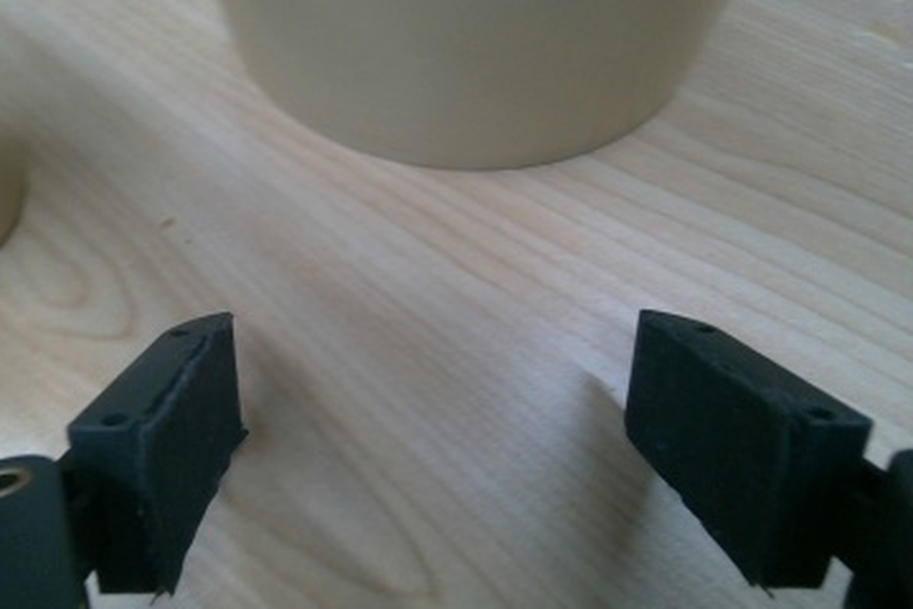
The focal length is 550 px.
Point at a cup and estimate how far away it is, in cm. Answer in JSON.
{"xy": [442, 82], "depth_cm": 11.1}
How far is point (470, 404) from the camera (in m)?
0.105
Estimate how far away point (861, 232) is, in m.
0.123
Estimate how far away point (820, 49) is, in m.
0.150
